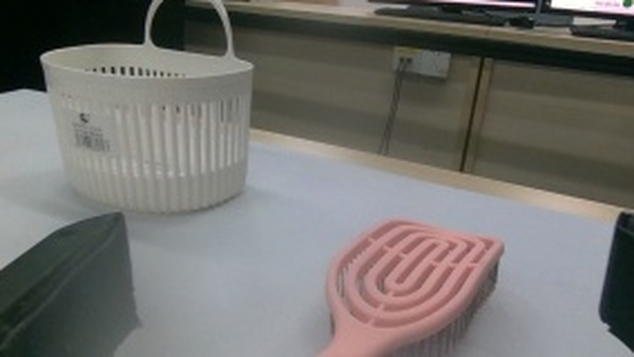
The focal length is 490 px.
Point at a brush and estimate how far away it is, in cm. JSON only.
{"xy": [387, 315], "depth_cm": 21.5}
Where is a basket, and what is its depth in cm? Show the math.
Pixel: (148, 123)
Edges: (57, 125), (250, 82)
Span in pixels = √((250 - 57)² + (125 - 82)²) = 198 px
Physical span ≈ 14.1 cm
Distance = focal length × physical span / span in pixels = 490 × 14.1 / 198 = 34.9 cm
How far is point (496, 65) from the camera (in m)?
1.387
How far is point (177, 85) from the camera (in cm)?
31.1
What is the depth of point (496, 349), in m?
0.240
